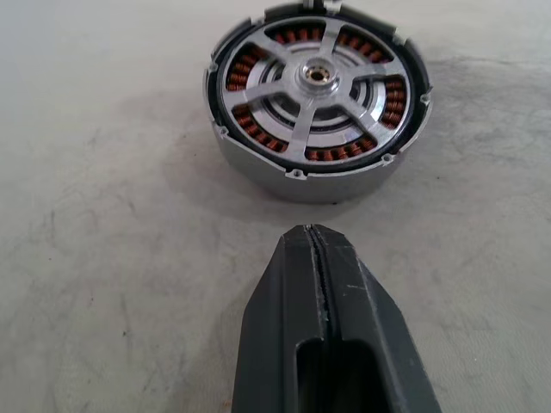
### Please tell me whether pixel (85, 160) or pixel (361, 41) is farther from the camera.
Pixel (85, 160).

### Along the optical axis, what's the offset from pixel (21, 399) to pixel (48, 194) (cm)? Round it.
6 centimeters.

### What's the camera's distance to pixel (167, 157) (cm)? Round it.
16 centimeters.

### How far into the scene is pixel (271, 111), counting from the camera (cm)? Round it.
13 centimeters.

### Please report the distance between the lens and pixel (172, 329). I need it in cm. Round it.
10 centimeters.

